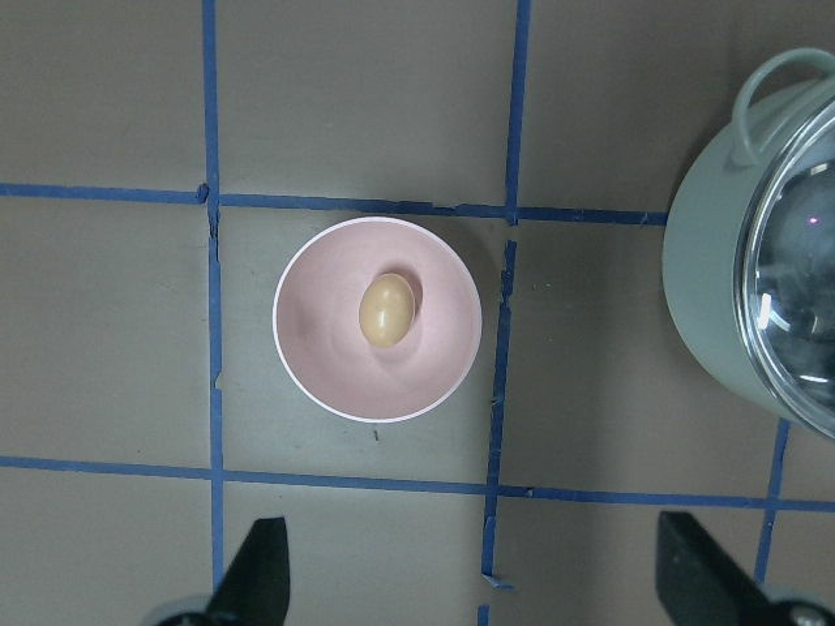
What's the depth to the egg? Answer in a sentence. It's about 46.0 centimeters away.
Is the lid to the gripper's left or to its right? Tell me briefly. The lid? right.
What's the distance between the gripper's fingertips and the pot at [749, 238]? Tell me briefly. 28.4 centimeters from the fingertips.
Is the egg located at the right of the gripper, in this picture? No
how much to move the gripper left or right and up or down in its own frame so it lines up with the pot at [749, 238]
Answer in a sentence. Move the gripper 18.1 centimeters right and 8.2 centimeters up.
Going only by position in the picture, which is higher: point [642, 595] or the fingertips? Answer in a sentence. In the picture, the fingertips appear higher than point [642, 595].
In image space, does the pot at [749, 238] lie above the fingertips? Yes.
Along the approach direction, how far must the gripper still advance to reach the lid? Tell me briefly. Around 28.6 centimeters forward.
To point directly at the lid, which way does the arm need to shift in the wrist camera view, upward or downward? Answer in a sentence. Go up to aim at the lid.
